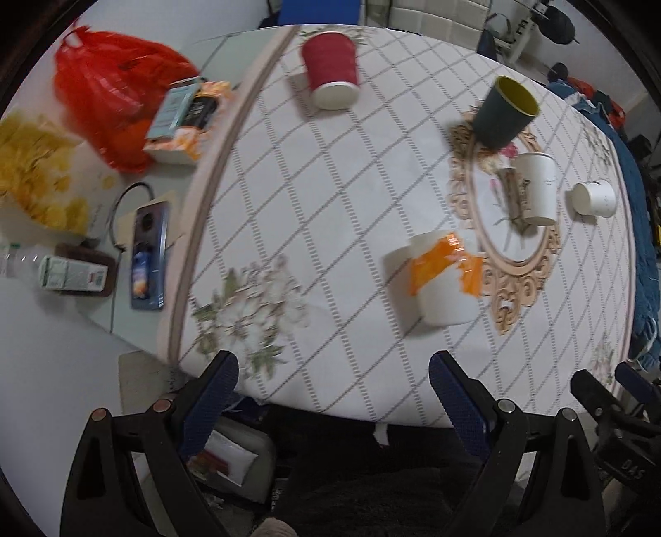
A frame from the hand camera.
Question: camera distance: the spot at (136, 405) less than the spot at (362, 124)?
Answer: no

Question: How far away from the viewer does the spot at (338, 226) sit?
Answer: about 29.8 cm

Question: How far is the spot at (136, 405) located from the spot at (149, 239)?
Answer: about 56.6 cm

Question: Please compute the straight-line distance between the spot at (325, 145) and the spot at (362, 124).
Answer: about 6.4 cm

